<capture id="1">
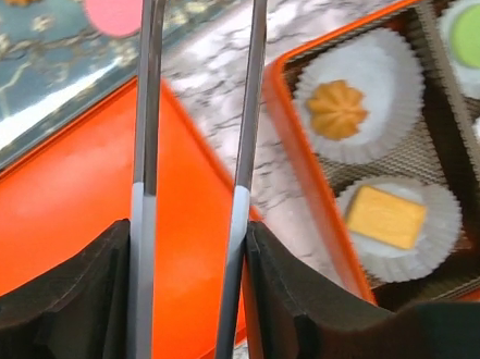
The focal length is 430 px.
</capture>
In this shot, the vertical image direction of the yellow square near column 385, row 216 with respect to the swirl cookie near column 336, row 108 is down.
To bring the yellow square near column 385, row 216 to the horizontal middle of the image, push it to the left.
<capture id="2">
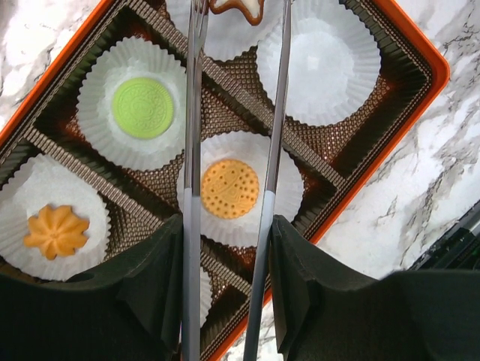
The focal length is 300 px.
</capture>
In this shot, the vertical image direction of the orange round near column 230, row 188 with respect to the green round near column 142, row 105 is down.
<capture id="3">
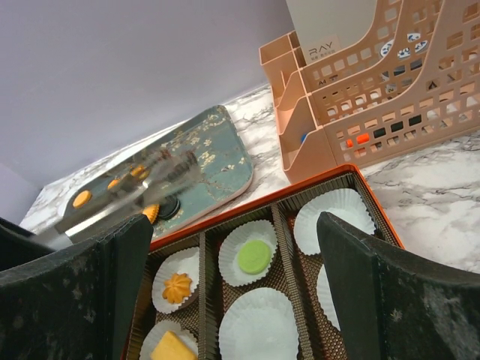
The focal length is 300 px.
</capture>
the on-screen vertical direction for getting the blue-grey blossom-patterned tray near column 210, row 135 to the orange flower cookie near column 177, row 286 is down
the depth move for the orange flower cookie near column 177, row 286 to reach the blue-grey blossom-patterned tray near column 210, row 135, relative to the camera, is farther
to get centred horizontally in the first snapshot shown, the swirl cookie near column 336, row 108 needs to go left.
